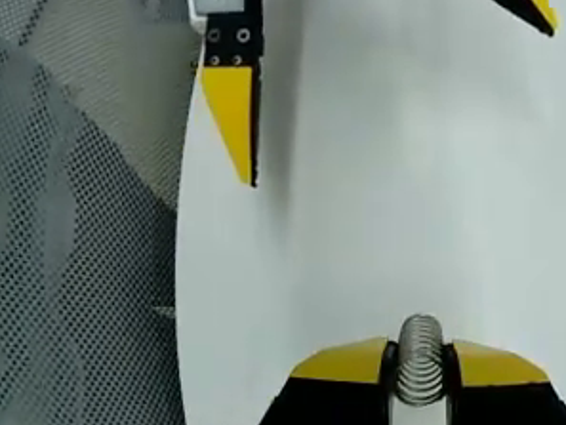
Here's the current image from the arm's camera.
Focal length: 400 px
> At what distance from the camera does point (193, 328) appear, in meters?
0.222 meters
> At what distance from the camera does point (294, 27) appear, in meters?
0.253 meters
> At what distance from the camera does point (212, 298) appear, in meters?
0.223 meters
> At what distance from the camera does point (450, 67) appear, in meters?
0.213 meters
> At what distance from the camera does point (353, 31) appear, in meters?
0.238 meters
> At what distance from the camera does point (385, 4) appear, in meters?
0.238 meters
